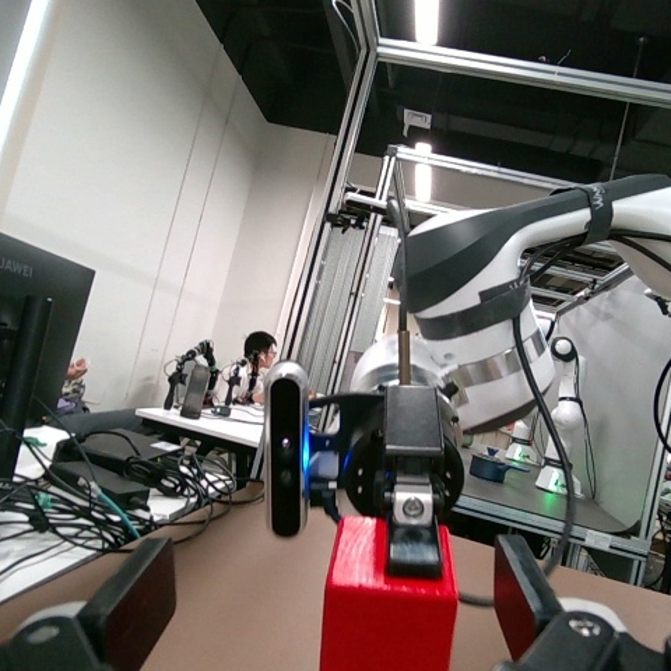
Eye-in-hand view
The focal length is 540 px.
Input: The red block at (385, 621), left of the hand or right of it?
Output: right
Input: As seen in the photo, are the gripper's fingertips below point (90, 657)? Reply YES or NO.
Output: NO
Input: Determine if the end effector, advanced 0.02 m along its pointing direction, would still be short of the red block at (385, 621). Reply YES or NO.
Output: YES
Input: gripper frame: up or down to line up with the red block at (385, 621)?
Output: down
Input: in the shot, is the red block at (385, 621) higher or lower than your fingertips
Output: lower
